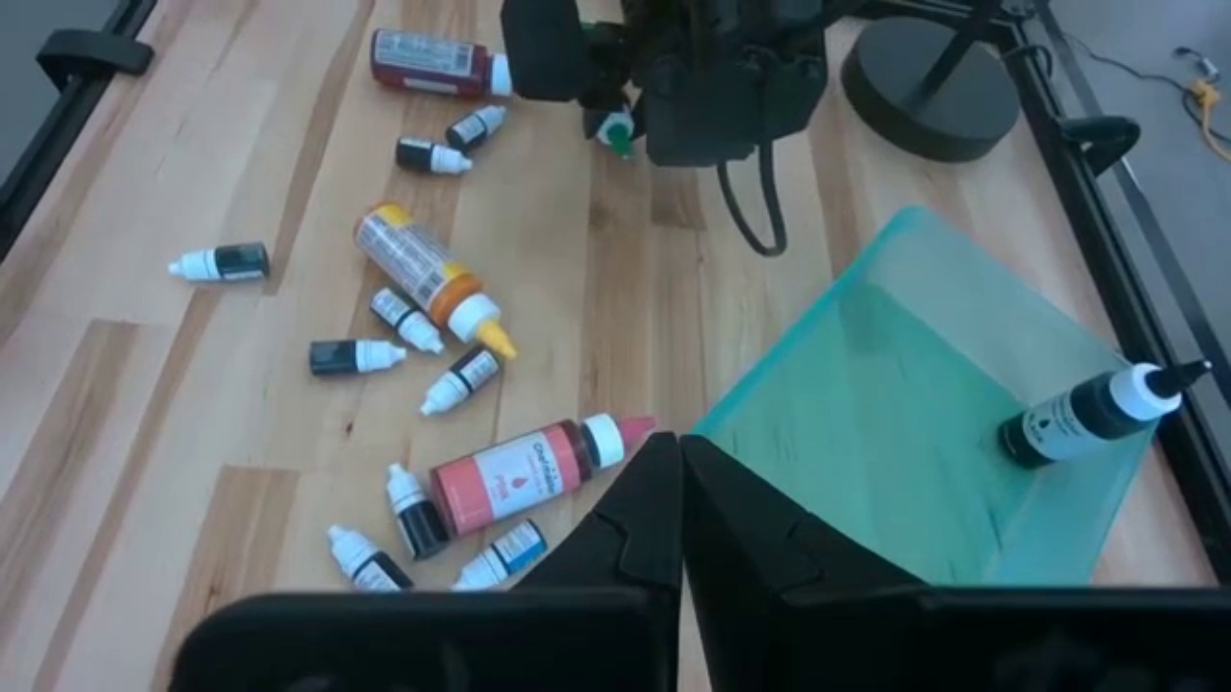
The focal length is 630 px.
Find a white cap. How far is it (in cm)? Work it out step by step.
Position in the image: (601, 423)
Edges: (597, 416), (615, 463)
Size in pixels = sqrt((615 - 597)^2 + (463 - 416)^2) = 50 px
Real size: about 2.6 cm
Depth = focal length * real size / size in pixels = 630 * 2.6 / 50 = 32.8 cm
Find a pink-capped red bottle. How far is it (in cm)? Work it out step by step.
Position in the image: (510, 477)
Edges: (440, 504), (655, 425)
Size in pixels = sqrt((655 - 440)^2 + (504 - 425)^2) = 229 px
Real size: about 12.1 cm
Depth = focal length * real size / size in pixels = 630 * 12.1 / 229 = 33.3 cm
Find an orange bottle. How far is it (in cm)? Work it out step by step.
Position in the image: (395, 241)
Edges: (369, 213), (512, 356)
Size in pixels = sqrt((512 - 369)^2 + (356 - 213)^2) = 202 px
Real size: about 11.6 cm
Depth = focal length * real size / size in pixels = 630 * 11.6 / 202 = 36.2 cm
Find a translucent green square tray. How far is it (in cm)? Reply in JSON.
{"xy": [929, 346], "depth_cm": 42.8}
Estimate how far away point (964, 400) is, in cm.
41.4
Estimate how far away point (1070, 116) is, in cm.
55.2
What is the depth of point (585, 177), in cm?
44.2
